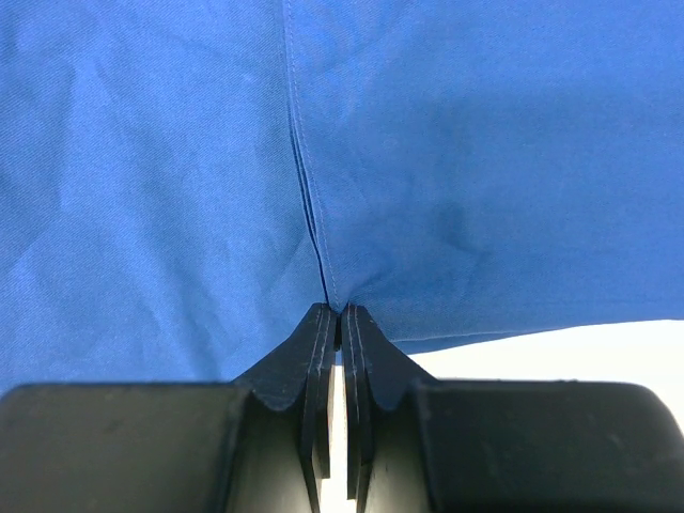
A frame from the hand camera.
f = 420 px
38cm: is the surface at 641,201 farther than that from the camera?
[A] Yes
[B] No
B
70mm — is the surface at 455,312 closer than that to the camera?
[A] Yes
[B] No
B
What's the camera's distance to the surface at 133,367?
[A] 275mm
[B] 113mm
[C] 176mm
C
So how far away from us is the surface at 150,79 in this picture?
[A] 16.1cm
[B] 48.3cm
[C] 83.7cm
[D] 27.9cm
A
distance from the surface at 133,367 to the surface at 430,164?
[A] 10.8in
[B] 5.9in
B
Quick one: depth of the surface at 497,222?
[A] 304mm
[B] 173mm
B
